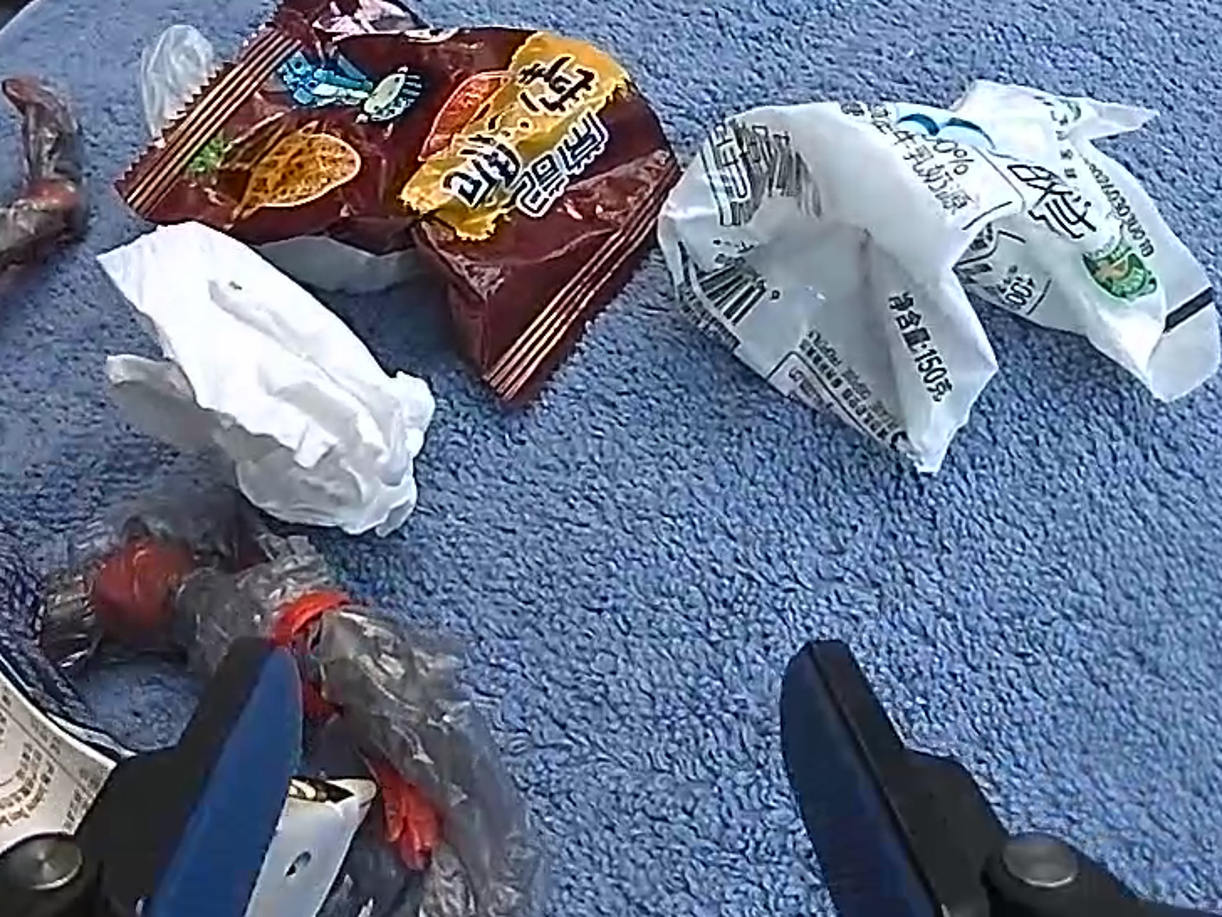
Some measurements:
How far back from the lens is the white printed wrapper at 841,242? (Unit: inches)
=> 7.0 inches.
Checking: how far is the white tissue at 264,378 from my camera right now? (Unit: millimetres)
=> 166 millimetres.
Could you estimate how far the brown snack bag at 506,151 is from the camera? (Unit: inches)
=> 8.1 inches.
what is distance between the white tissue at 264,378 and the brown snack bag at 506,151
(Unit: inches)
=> 2.8 inches.
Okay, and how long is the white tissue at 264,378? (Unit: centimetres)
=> 6.3 centimetres.
